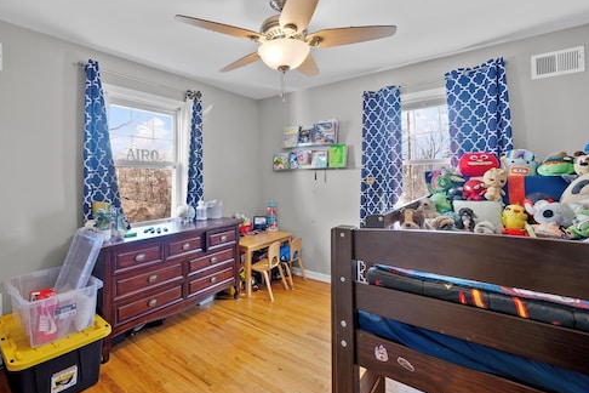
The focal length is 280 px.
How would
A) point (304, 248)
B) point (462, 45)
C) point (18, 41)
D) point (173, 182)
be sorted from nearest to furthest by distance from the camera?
point (18, 41), point (462, 45), point (173, 182), point (304, 248)

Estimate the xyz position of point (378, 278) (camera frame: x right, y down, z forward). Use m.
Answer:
(0.27, 0.26, 0.99)

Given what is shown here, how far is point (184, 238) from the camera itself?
2.43 meters

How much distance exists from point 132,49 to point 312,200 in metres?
2.52

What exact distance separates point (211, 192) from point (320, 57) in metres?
1.93

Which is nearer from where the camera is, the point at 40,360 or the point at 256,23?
the point at 40,360

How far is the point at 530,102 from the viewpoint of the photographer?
8.08 feet

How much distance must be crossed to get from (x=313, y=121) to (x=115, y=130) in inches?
87.2

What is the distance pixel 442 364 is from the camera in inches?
35.5

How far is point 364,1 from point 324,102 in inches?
64.8

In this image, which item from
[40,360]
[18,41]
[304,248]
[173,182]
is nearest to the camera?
[40,360]

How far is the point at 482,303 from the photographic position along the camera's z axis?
84 centimetres

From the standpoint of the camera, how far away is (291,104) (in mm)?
3618

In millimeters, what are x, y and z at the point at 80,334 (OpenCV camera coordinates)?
(-1349, 852, 1664)

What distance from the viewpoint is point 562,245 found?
2.37 feet

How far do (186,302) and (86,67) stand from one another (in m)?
2.18

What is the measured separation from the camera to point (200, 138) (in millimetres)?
3024

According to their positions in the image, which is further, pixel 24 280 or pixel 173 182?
pixel 173 182

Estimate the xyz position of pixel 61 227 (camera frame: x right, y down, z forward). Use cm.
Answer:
(-189, 24, 205)

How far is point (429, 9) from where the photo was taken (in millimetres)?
1901

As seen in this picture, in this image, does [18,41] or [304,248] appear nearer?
[18,41]

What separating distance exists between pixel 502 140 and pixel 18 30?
12.6 ft

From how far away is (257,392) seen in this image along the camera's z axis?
176 centimetres
